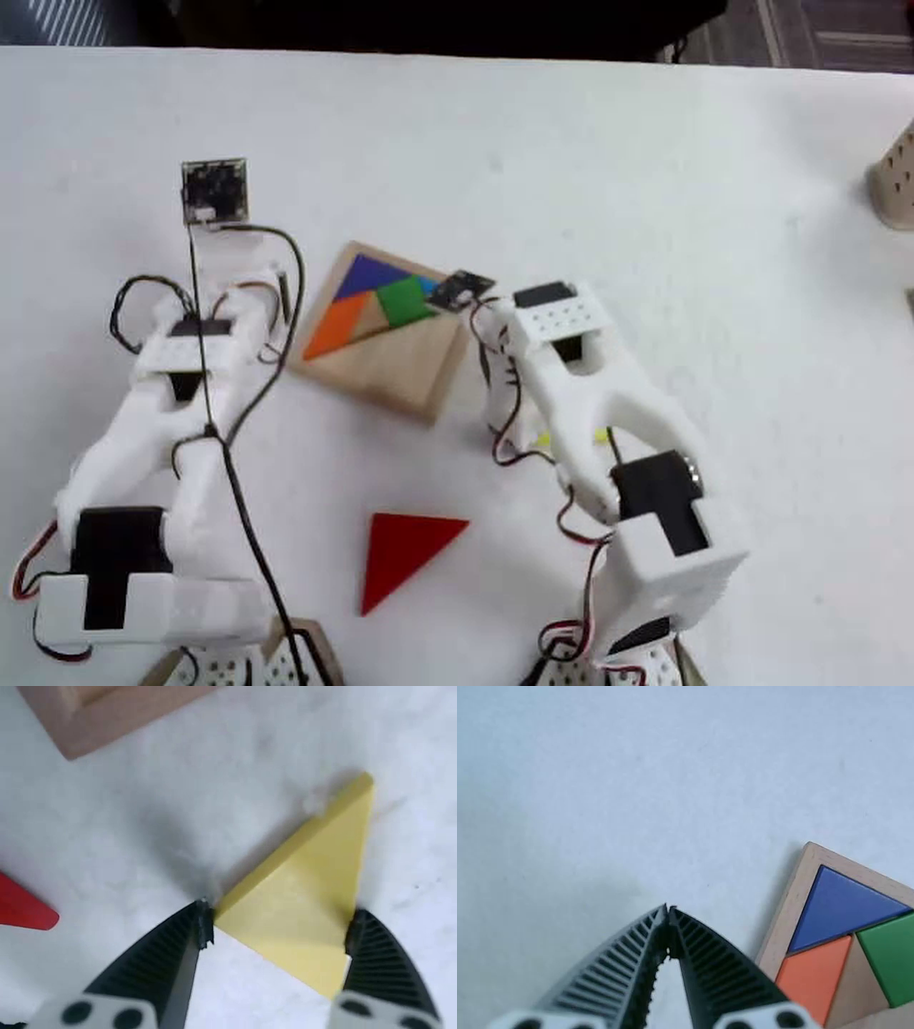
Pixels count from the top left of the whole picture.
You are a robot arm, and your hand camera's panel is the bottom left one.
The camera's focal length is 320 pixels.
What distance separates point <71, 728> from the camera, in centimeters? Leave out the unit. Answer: 8.1
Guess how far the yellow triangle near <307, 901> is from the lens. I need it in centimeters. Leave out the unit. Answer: 10.9
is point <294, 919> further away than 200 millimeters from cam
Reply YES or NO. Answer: NO.
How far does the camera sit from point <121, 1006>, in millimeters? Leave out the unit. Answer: 75
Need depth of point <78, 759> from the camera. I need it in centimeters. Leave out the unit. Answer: 9.6
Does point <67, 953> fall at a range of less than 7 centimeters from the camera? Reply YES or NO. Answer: NO.
